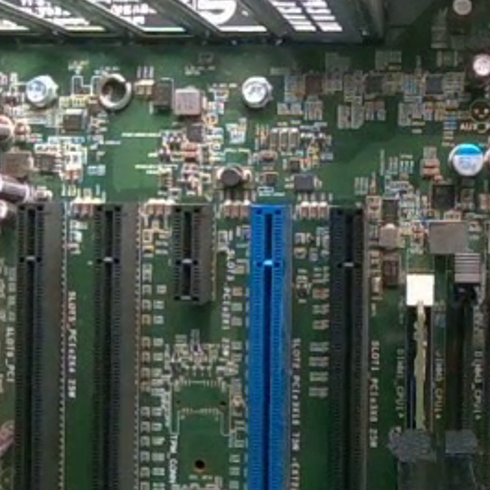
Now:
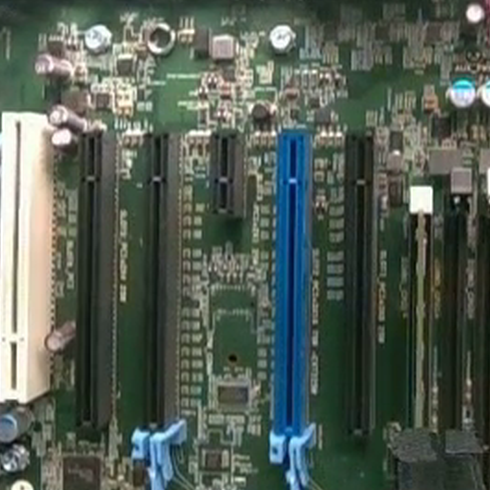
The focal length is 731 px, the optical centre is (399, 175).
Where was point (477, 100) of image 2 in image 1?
[486, 167]
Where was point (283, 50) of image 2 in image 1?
[258, 105]
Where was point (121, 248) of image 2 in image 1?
[69, 336]
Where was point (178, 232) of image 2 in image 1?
[135, 317]
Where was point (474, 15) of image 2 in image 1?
[481, 68]
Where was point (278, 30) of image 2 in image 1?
[252, 82]
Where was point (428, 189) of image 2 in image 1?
[428, 277]
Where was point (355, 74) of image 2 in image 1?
[343, 133]
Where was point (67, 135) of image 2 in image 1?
[2, 208]
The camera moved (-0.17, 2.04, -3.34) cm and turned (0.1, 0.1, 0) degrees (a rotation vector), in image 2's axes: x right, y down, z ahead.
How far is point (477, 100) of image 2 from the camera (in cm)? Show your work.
In image 1: (486, 167)
Lens distortion: small
Without the rotation = (486, 167) rotated by (-0.1, -0.1, 0) degrees = (485, 168)
Parallax in y = 168 - 100 = 68 px
Pixels from centre = 168 - 175 = -7 px
Depth = (focal length × move down - pixels from centre × move ahead) / parallax = (731 × 2.04 - (-7) × (-3.34)) / 68 = (1491.24 - 23.38) / 68 = 1467.86 / 68 = 21.6 cm
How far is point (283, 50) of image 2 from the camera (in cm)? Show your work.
In image 1: (258, 105)
Lens distortion: small
Without the rotation = (258, 105) rotated by (-0.1, -0.1, 0) degrees = (257, 106)
Parallax in y = 106 - 50 = 56 px
Pixels from centre = 106 - 175 = -69 px
Depth = (focal length × move down - pixels from centre × move ahead) / parallax = (731 × 2.04 - (-69) × (-3.34)) / 56 = (1491.24 - 230.46) / 56 = 1260.78 / 56 = 22.5 cm
